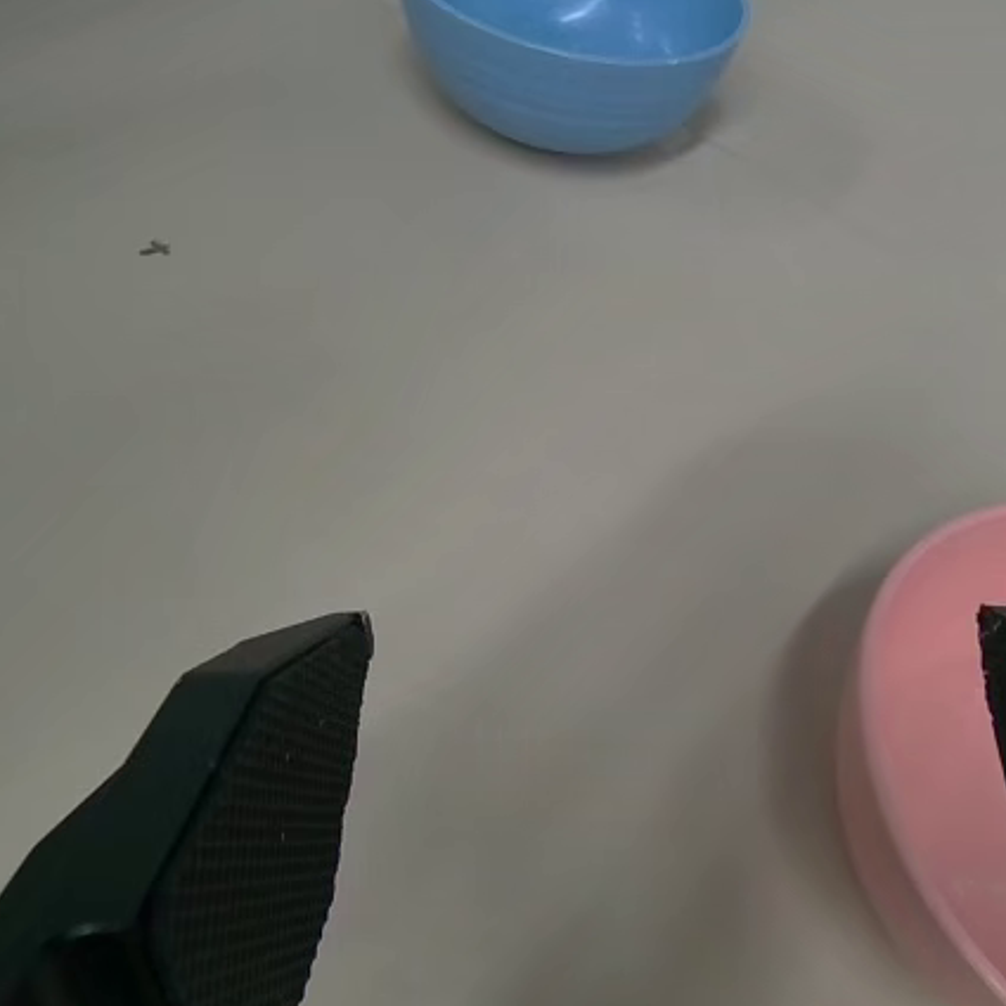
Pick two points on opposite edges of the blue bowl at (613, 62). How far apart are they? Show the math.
Actual size ≈ 10.3 cm
Opposite edges: (429, 62), (725, 62)
Apparent size = 725 - 429 = 296 px
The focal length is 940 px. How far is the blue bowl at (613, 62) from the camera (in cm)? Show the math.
Distance = focal length · actual size / apparent size = 940 · 10.3 / 296 = 32.7 cm
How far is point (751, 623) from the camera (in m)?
0.25
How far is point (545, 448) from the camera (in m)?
0.27
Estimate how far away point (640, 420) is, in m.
0.29
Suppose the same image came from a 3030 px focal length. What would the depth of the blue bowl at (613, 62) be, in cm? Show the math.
Distance = focal length · actual size / apparent size = 3030 · 10.3 / 296 = 105.4 cm
